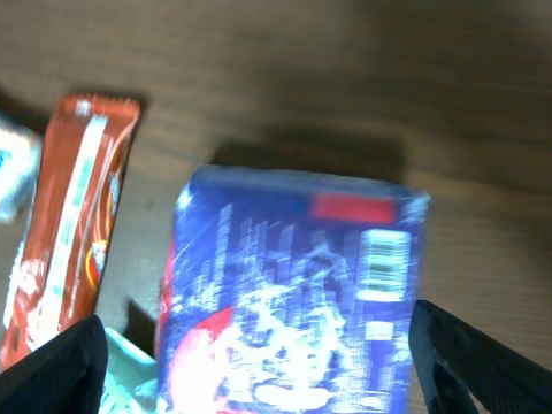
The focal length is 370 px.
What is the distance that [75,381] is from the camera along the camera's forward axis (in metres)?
0.074

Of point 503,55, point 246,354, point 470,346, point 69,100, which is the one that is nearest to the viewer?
point 470,346

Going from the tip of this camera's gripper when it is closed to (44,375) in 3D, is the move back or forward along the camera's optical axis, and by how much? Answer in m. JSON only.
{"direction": "back", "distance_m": 0.032}

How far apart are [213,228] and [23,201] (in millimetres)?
130

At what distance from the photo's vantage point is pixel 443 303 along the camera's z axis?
23.9cm

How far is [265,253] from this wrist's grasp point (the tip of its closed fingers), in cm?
7.4

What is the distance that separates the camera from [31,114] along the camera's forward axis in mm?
221

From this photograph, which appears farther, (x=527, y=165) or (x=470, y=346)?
(x=527, y=165)

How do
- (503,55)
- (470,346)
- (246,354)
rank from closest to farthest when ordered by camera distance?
(470,346), (246,354), (503,55)

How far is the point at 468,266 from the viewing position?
24.0 cm

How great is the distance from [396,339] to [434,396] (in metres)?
0.092

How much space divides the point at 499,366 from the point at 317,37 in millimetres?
214

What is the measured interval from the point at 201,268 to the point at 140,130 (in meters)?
0.108

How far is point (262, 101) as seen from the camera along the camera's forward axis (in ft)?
0.758

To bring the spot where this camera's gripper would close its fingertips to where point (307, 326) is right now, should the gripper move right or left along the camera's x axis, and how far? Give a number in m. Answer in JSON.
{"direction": "right", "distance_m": 0.021}

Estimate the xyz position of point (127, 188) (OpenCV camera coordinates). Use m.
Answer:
(-0.093, -0.012, 0.225)

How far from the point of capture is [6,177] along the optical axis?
0.631ft

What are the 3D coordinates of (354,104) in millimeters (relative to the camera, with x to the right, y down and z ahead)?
(48, -64, 235)

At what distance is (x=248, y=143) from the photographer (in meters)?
0.230

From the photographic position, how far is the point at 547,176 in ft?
0.799

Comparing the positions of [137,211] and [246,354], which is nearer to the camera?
[246,354]

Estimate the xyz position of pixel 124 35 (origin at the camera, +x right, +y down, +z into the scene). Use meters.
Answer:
(-0.094, -0.107, 0.225)

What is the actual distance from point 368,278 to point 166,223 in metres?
0.125

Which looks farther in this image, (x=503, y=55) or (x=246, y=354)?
(x=503, y=55)

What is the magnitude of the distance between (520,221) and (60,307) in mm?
281

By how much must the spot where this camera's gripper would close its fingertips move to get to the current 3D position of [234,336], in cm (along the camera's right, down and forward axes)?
(-1.2, 2.4, 7.2)

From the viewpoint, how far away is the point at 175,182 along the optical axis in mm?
227
